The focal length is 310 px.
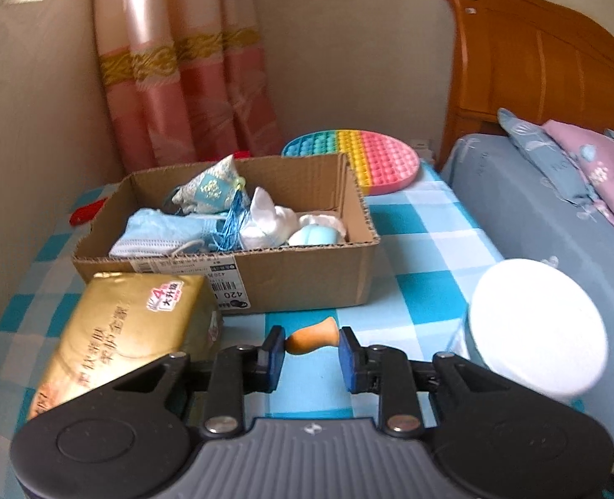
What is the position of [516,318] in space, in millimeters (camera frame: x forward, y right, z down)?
(136, 113, 36)

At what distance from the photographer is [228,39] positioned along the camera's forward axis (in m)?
0.569

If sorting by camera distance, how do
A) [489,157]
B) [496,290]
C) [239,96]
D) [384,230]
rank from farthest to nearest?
[489,157], [239,96], [384,230], [496,290]

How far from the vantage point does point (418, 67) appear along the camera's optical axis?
2.980 ft

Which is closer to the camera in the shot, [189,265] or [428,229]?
[189,265]

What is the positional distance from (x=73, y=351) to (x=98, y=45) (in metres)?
0.562

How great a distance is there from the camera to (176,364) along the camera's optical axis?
0.084 meters

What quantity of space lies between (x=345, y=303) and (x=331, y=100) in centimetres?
94.7

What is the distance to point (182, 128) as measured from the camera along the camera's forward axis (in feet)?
1.521

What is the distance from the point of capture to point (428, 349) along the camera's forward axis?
205mm

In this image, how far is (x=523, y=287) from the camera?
0.151m

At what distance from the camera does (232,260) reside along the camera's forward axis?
19.3 centimetres

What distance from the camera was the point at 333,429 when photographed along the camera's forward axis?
2.31 inches

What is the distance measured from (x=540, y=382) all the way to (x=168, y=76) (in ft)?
1.790

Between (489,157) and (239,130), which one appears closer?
(239,130)

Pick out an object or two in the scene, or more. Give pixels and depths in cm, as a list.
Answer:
- gold plastic tissue pack (125, 326): 15.2 cm
- glossy blue-and-white checked tablecloth (424, 247): 29.2 cm
- patterned fabric sachet (208, 187): 26.4 cm
- open corrugated cardboard box (300, 278): 21.1 cm
- orange foam earplug (314, 337): 13.7 cm
- round rainbow silicone bubble mat (370, 162): 40.9 cm

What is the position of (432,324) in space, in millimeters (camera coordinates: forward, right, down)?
(220, 96, 57)
